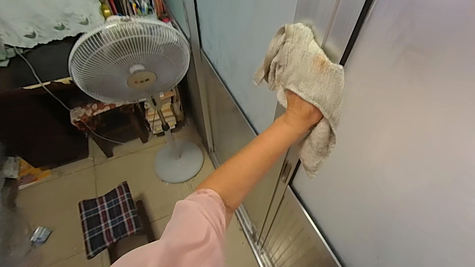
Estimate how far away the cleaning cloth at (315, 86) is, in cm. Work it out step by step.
Endpoints: (286, 24), (311, 177)
True size ≈ 29.5 cm
Apparent size = √((311 - 286)² + (177 - 24)²) = 155 px
Focal length ≈ 230 px
Depth = focal length × true size / apparent size = 230 × 29.5 / 155 = 43.8 cm
